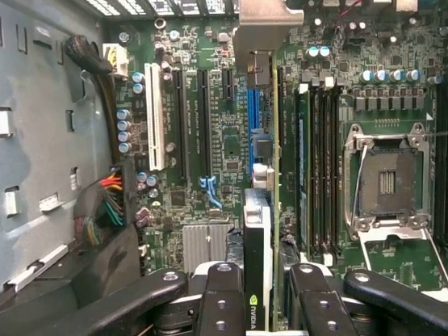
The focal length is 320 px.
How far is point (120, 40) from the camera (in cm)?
26.2
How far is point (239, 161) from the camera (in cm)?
27.4
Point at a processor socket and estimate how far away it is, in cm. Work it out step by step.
Pixel: (386, 182)
Edge pixels: (385, 134), (386, 226)
Span in pixels = sqrt((386 - 385)**2 + (226 - 134)**2) = 92 px
Real span ~ 8.1 cm
Distance from the camera = focal length * real span / span in pixels = 320 * 8.1 / 92 = 28.2 cm
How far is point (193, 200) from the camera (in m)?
0.276
